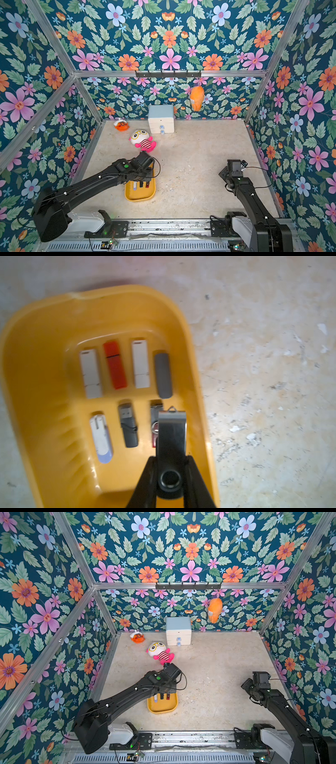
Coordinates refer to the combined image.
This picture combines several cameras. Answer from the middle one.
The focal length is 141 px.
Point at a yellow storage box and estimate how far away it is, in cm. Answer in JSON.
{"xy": [38, 369], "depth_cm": 14.8}
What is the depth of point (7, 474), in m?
0.183
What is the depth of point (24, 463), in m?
0.123
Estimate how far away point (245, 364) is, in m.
0.199
